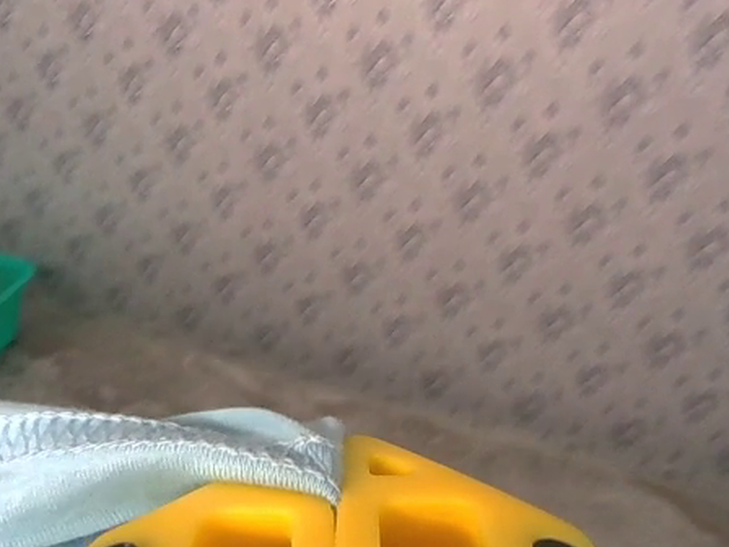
The z-distance from the camera to pixel (x=575, y=197) is 646 mm.
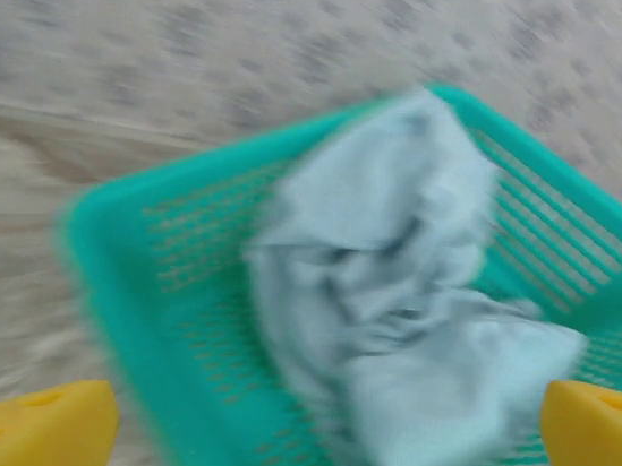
The z-distance from the camera to pixel (x=578, y=277) is 366 mm.
